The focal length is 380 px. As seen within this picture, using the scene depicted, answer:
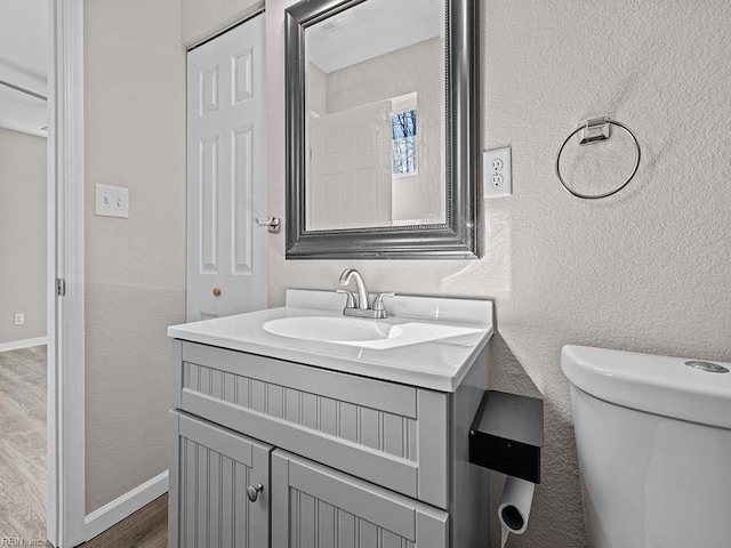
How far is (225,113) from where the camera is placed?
1.59 metres

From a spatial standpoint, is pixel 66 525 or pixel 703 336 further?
pixel 66 525

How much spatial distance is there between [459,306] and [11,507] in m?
1.85

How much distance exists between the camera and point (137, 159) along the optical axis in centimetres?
150

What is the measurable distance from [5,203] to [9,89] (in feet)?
4.86

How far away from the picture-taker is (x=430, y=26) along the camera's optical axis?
3.54 feet

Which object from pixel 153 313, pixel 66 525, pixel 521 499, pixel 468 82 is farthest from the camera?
pixel 153 313

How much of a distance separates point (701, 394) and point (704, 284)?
31 centimetres

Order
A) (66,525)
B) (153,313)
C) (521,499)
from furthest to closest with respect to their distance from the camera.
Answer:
(153,313), (66,525), (521,499)

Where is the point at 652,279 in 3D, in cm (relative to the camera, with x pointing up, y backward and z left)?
(-1, -81, -62)

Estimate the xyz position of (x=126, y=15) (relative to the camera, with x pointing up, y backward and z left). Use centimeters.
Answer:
(99, -145, 92)

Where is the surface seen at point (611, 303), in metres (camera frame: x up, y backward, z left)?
(-0.07, -0.86, -0.56)

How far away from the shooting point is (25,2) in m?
1.88

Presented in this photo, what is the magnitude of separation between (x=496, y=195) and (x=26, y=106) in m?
4.13

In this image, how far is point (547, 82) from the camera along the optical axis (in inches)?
36.4

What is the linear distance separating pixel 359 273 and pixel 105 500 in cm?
126

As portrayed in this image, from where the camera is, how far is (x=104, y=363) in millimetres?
1395

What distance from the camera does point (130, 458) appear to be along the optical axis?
58.2 inches

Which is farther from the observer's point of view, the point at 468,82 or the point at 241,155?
the point at 241,155

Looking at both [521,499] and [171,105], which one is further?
[171,105]

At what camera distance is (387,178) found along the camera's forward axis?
1.17 metres

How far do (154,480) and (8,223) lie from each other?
3837 millimetres

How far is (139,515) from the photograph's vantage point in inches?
57.3
